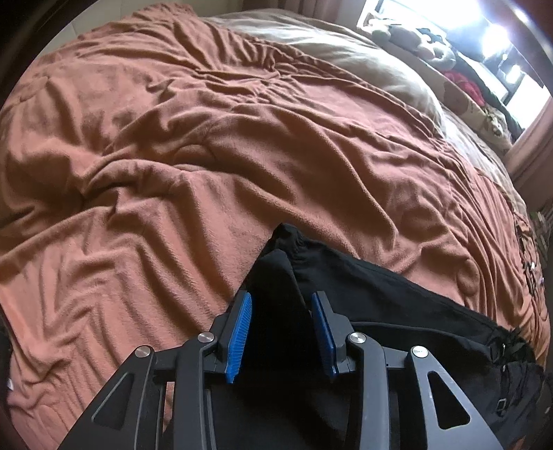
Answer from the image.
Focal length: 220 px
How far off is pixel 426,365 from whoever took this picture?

approximately 1.9 inches

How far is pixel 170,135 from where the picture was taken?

approximately 8.4 inches

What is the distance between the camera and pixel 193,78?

approximately 10.8 inches

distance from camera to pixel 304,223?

approximately 7.5 inches

